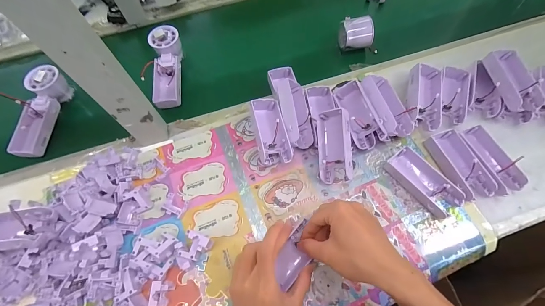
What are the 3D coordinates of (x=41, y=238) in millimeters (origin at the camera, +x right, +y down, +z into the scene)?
(-280, 104, 312)

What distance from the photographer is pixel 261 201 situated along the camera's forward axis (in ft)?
1.27

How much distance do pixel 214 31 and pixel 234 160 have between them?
1.493 feet

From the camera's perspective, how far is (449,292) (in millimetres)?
511

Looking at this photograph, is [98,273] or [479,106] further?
[479,106]

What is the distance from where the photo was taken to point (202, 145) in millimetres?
426

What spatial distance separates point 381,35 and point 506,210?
472 mm

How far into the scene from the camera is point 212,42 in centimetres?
70.9

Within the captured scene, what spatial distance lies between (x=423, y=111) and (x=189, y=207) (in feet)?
1.30

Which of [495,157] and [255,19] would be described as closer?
[495,157]

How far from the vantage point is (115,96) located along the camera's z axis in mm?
323

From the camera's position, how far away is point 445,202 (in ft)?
1.25

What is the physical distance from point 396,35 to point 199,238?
65.6 cm

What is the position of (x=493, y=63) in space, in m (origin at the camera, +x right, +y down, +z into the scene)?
(0.366, -0.149, 0.428)

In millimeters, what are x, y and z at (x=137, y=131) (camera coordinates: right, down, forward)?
(-205, -32, 392)

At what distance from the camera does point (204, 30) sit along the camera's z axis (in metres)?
0.68

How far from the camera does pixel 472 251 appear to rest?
1.169 ft

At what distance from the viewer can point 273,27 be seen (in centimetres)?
73.9

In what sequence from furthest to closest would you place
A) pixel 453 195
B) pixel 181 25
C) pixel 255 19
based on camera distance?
pixel 255 19, pixel 181 25, pixel 453 195

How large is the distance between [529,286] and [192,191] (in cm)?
76.8

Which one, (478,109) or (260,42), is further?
(260,42)

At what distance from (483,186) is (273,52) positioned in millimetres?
613

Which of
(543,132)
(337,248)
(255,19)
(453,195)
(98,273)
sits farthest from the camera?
(255,19)
